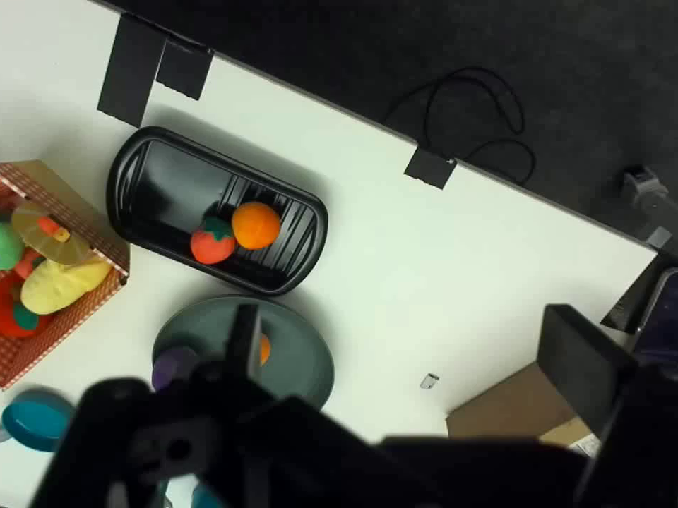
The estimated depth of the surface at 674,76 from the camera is 131.4 cm.
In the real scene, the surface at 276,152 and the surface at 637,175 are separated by 116.8 cm, point to point.
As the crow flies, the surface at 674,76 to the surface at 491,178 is 100.8 cm.
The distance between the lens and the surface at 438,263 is 65.8 cm.
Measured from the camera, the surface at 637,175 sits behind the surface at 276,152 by 81.4 cm.
